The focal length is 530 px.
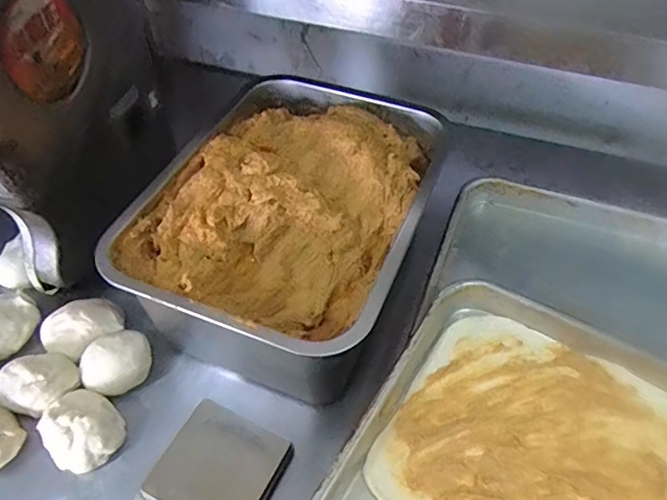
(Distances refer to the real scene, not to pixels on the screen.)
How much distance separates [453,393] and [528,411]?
0.188 feet

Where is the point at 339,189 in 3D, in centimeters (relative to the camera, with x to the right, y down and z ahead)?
(0.7, -6.5, 57.5)

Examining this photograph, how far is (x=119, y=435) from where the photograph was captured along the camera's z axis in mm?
512

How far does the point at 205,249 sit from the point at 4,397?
24.4cm

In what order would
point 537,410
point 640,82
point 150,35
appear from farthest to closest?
point 150,35 → point 640,82 → point 537,410

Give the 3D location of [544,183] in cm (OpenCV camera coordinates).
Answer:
(31.2, -9.8, 79.2)

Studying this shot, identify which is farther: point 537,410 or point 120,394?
point 120,394

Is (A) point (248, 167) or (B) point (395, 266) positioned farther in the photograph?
(A) point (248, 167)

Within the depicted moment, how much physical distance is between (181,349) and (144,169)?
27.0 centimetres

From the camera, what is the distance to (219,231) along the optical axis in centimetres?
52.0

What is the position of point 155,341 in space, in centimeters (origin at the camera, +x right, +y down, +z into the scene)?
(-19.6, 10.0, 58.7)

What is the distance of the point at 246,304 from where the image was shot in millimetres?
511

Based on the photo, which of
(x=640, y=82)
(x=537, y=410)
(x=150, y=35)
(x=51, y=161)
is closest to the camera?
(x=537, y=410)

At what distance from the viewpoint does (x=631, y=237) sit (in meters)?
0.558

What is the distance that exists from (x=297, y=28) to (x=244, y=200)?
478mm

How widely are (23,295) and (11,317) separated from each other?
29 millimetres

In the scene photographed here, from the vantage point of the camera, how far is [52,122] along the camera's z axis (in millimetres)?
508

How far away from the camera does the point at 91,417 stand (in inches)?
19.59

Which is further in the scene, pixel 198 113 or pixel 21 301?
pixel 198 113

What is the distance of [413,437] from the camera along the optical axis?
391 mm

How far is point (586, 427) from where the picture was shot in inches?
15.72

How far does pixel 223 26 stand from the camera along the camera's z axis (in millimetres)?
949

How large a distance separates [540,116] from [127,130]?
0.625m
